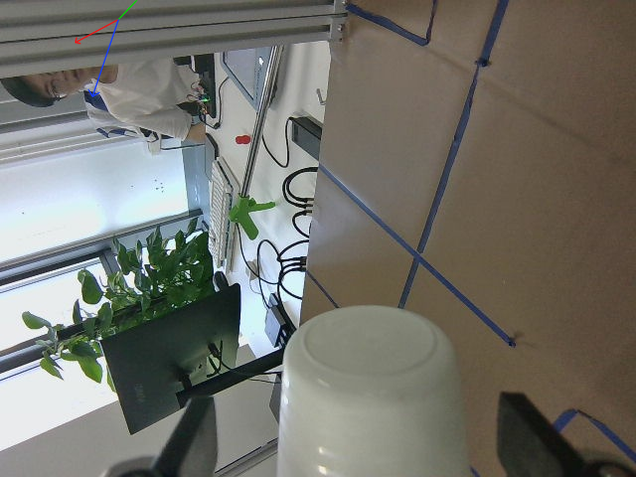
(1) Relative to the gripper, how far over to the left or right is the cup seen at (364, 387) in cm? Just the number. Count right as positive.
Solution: +0.1
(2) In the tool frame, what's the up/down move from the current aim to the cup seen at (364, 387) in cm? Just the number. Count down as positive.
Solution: -1.7
